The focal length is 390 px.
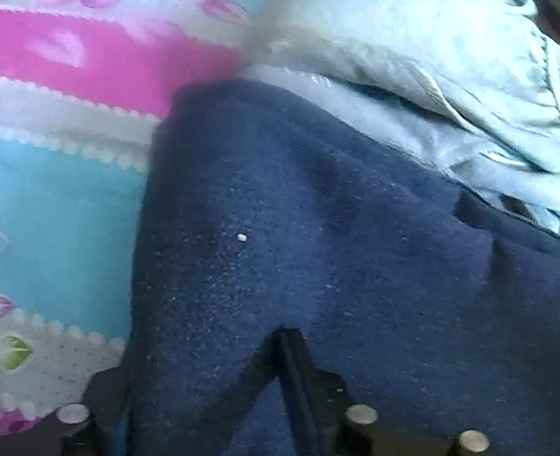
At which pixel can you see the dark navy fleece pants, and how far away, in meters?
(374, 251), 0.155 meters

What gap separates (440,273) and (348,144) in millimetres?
70

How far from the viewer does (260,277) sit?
120 millimetres

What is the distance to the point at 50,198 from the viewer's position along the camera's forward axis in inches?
6.51

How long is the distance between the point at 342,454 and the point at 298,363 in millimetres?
31

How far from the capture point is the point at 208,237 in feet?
0.387

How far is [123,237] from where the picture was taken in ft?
0.559

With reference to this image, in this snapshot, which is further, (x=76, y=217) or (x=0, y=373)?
(x=76, y=217)

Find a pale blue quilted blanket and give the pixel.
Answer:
(424,35)

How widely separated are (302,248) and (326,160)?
4.0 cm

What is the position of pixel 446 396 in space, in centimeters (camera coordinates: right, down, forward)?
(7.4, 7.0, 14.6)

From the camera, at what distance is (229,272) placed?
115mm

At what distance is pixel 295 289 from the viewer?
12.9cm

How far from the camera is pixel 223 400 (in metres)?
0.098

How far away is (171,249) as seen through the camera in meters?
0.117

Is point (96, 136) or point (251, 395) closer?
point (251, 395)

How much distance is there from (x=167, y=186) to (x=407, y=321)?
0.356 feet

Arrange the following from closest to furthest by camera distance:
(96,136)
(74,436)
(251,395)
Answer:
(74,436), (251,395), (96,136)

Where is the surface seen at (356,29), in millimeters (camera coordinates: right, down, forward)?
(52, -121, 217)
